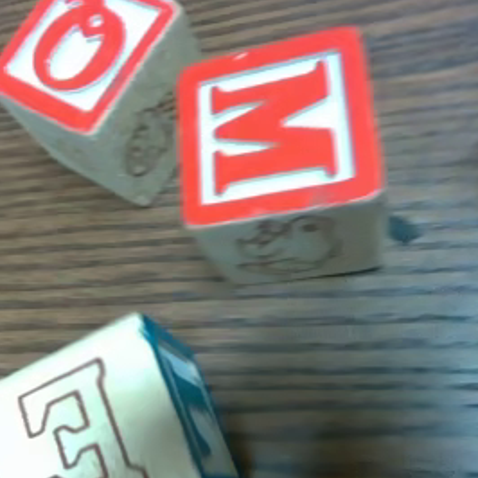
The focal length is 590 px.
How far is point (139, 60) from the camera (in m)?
0.103
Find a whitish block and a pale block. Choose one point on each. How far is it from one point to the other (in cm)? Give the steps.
Whitish block: pixel (103, 424), depth ≈ 8.7 cm
Pale block: pixel (283, 177), depth ≈ 8.8 cm
Gap across the image ≈ 4.6 cm
Depth gap = 8.8 − 8.7 = 0.1 cm
Distance = √(gap across the image² + depth gap²) = √(4.6² + 0.1²) = 4.6 cm
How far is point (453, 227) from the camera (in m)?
0.108
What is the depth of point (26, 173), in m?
0.143
